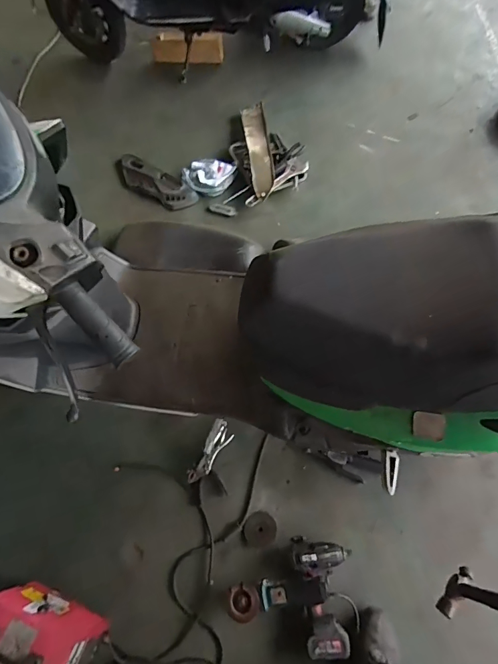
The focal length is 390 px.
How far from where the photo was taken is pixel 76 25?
6.396 feet

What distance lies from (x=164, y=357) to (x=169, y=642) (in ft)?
2.57

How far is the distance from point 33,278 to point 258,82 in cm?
204.9

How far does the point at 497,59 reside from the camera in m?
2.16

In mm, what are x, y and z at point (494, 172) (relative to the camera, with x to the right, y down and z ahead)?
(1009, -655, 1587)

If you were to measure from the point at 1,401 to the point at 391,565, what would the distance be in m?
1.31

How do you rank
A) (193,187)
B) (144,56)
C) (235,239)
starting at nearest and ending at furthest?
(235,239) < (193,187) < (144,56)

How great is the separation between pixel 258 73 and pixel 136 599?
232.8 cm

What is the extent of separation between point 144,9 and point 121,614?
8.067 ft

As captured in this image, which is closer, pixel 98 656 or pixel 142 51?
pixel 98 656

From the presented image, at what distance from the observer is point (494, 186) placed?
1.46 metres

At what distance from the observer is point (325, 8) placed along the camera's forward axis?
187.7 cm

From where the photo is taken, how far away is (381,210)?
65.82 inches

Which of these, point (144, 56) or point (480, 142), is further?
point (144, 56)

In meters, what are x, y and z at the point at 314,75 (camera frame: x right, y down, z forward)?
(0.363, -1.413, 2.129)

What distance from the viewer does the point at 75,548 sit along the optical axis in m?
1.19

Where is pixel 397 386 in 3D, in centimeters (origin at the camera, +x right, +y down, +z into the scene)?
(24.2, 8.9, 63.2)

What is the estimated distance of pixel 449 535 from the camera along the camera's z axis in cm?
110.4

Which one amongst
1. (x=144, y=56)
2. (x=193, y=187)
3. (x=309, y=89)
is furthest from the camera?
(x=144, y=56)

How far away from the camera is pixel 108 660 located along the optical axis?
3.393 ft

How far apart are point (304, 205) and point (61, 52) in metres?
1.64

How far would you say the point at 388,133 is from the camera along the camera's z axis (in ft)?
6.51

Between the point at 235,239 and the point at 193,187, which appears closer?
the point at 235,239
